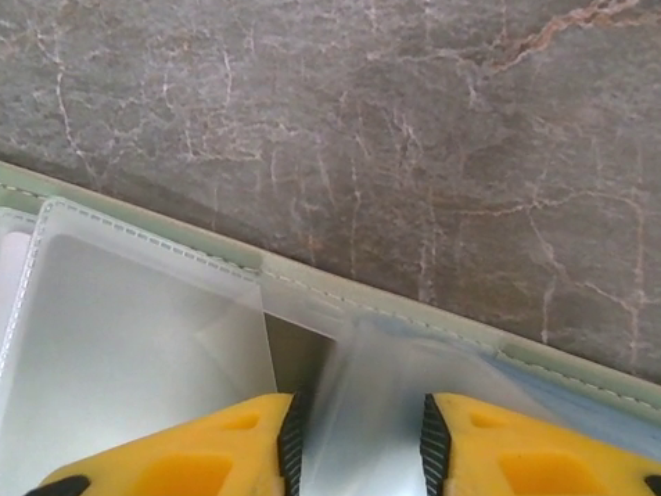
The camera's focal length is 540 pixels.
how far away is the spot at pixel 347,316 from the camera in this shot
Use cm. 9.3 centimetres
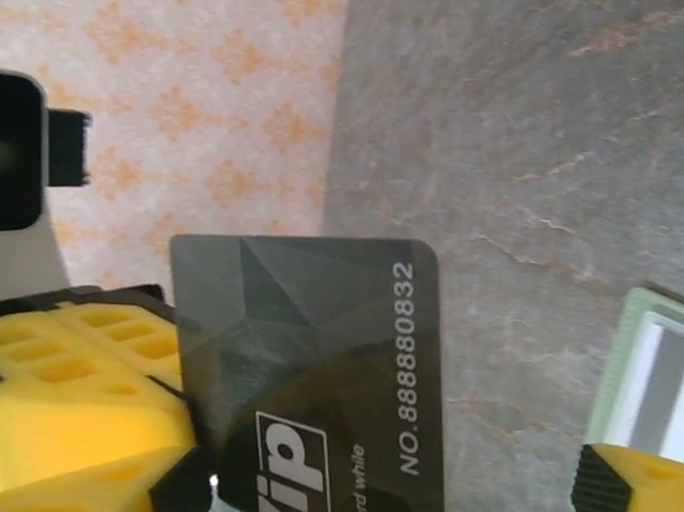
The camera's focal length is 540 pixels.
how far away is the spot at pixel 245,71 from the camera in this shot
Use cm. 61.2 centimetres
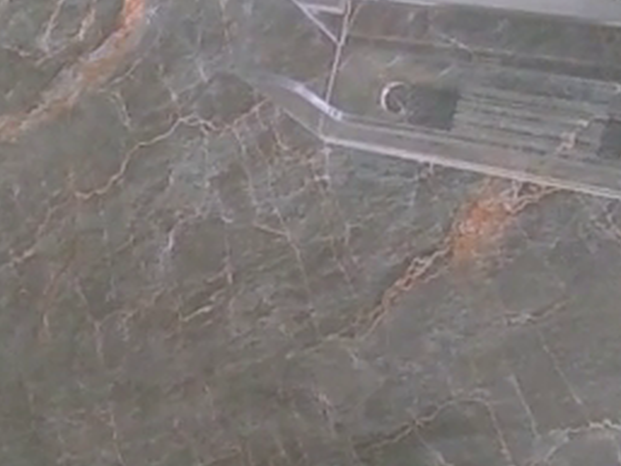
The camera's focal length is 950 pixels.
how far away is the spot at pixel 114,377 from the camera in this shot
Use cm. 24.1 centimetres
